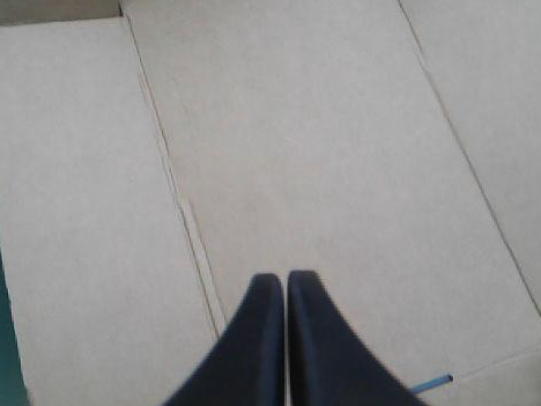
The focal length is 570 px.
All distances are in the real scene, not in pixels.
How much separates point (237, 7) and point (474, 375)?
26.0cm

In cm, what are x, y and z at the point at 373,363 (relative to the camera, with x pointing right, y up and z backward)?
(1.5, -2.3, -8.3)

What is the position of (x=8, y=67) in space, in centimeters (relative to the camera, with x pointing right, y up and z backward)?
(-16.6, 8.6, -36.4)

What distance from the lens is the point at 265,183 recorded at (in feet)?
1.10

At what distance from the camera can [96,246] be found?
33.3cm

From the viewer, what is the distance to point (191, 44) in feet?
1.19

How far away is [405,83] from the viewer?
13.68 inches

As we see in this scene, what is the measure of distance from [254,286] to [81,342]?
24.1 centimetres

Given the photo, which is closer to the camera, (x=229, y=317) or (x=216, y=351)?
(x=216, y=351)

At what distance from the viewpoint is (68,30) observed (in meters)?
0.37

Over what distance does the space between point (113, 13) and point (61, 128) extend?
86 millimetres

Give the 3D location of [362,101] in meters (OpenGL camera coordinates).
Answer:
(0.056, 0.063, -0.346)

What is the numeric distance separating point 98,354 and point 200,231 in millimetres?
84

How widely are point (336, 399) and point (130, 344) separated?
26.5cm

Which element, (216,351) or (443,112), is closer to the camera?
(216,351)

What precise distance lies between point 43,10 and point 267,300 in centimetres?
33.2

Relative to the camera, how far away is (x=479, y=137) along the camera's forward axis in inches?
13.24

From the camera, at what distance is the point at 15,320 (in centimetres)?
32.5

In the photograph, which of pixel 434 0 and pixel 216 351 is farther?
pixel 434 0

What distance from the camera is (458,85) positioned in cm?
34.5

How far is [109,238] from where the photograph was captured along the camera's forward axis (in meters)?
0.33
